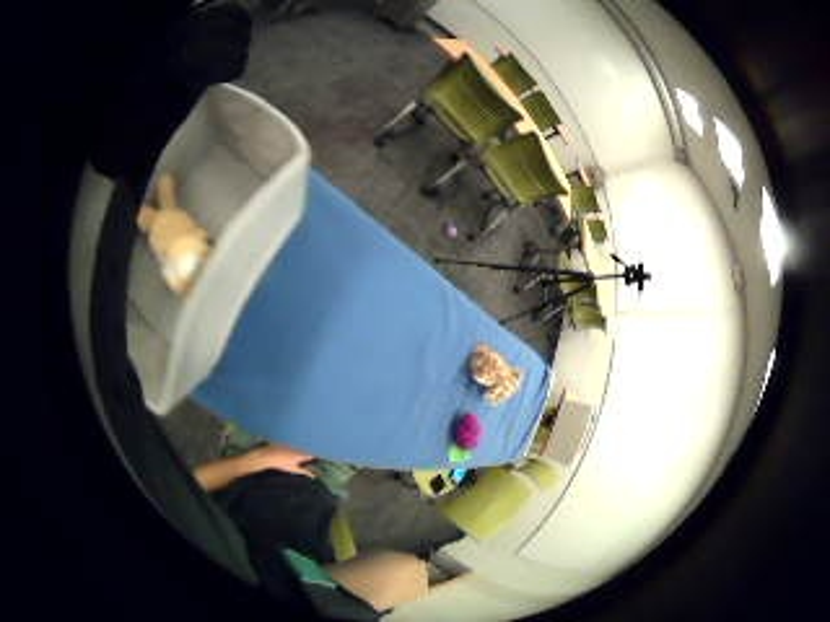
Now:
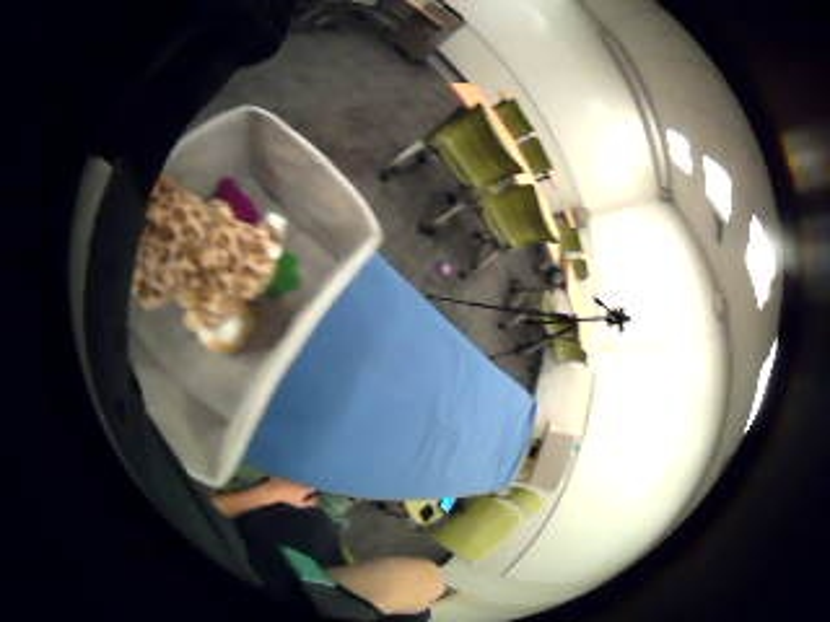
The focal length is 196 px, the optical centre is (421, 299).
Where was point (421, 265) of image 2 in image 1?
[424, 228]
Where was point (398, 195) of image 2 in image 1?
[396, 160]
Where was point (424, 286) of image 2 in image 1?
[429, 250]
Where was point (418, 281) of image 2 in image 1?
[423, 244]
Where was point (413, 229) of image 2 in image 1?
[415, 192]
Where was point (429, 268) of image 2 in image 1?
[434, 230]
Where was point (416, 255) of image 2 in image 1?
[418, 218]
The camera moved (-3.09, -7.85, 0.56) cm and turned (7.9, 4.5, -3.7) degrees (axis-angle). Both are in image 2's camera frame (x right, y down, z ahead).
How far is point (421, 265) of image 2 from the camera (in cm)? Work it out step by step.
Match in image 1: (424, 228)
Lens distortion: small
Corrected for the turn = (424, 228) rotated by (-7.9, -4.5, 3.7) degrees = (412, 257)
Parallax in x = 412 − 421 = -9 px, too small to triangulate
Estimated depth ≈ 139.0 cm
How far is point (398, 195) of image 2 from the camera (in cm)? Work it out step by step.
Match in image 1: (396, 160)
Lens distortion: too large to triangulate
Estimated depth ≈ 134.5 cm
